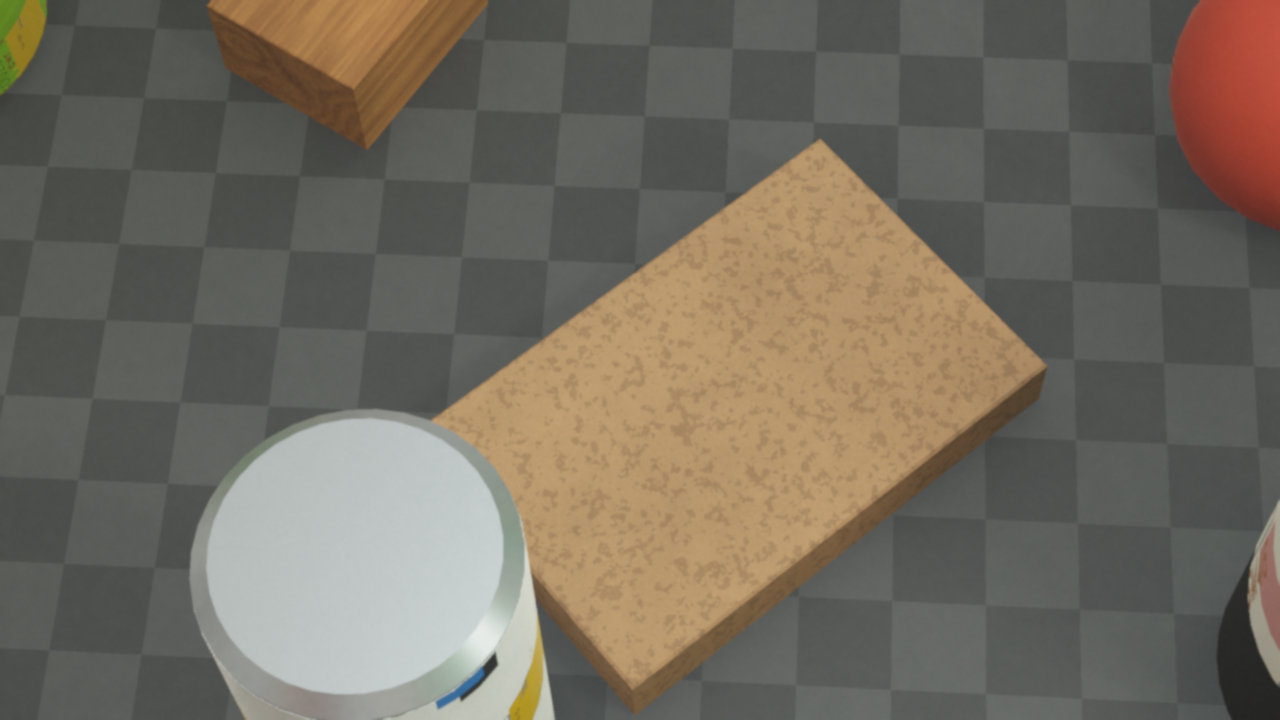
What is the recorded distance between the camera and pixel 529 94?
2.242ft

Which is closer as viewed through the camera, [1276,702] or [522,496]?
[1276,702]

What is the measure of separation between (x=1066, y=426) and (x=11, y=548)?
0.870 ft

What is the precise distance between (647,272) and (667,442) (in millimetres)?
47

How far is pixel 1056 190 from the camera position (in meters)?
0.666

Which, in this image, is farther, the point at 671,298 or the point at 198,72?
the point at 198,72

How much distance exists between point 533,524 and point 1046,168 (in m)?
0.173

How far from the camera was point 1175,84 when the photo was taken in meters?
0.636

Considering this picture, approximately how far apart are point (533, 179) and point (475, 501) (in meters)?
0.191

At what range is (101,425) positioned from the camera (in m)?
0.642

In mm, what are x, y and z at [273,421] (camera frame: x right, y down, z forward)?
(-93, 16, 641)

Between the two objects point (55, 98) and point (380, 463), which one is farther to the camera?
point (55, 98)

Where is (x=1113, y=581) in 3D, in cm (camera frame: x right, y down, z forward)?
(11.6, 5.4, 61.6)

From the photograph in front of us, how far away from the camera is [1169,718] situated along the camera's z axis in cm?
60.0

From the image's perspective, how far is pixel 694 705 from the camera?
1.983ft

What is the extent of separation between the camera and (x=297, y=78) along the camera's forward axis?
0.665 metres

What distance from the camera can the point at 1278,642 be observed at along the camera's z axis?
1.809ft
